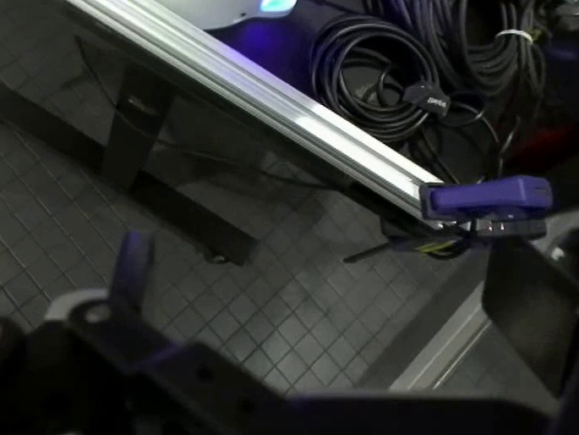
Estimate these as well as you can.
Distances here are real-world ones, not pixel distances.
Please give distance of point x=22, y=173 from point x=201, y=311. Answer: 43.1 centimeters
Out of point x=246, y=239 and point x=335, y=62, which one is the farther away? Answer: point x=246, y=239
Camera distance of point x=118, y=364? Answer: 9.7 centimeters
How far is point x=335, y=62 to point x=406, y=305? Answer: 97.0 centimeters
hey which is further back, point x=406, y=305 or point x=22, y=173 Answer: point x=406, y=305
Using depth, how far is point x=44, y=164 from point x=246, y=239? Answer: 41.7 centimeters
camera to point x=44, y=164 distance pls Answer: 112.6 centimeters
